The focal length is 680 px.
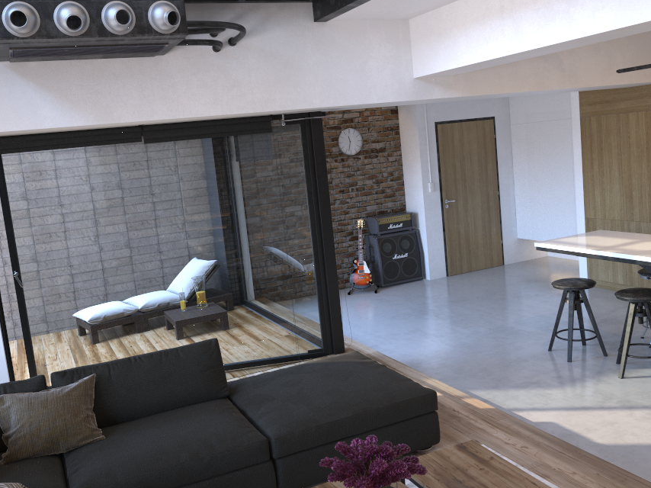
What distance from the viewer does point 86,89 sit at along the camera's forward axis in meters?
4.28

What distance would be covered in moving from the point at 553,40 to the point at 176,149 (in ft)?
9.74

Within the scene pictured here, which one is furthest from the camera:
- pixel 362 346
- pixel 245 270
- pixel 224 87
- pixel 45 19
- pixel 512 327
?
pixel 512 327

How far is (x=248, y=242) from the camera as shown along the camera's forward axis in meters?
5.60

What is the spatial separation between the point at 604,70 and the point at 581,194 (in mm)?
2103

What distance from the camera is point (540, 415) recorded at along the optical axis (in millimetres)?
4649

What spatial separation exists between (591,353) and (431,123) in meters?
4.24

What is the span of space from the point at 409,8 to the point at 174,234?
2.53m

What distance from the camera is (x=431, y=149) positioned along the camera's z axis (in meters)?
9.10

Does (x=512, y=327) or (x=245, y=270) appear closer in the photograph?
(x=245, y=270)

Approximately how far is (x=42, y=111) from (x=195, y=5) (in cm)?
123

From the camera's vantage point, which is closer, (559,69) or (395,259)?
(559,69)

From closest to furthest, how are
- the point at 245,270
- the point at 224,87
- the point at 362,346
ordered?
1. the point at 224,87
2. the point at 245,270
3. the point at 362,346

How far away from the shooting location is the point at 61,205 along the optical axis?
535cm

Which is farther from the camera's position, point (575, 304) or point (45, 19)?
point (575, 304)

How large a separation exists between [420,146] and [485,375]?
4.23 m

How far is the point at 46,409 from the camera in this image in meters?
3.48

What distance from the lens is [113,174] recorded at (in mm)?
5375

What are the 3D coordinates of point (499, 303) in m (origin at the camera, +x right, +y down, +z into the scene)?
(1.98, 0.67, 7.71)

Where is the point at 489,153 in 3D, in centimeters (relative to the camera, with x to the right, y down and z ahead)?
(230, -127, 949)

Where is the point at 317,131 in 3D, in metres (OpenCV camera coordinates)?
(-0.07, -0.92, 5.52)

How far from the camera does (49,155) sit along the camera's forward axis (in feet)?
17.4

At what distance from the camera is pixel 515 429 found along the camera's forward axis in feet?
13.9
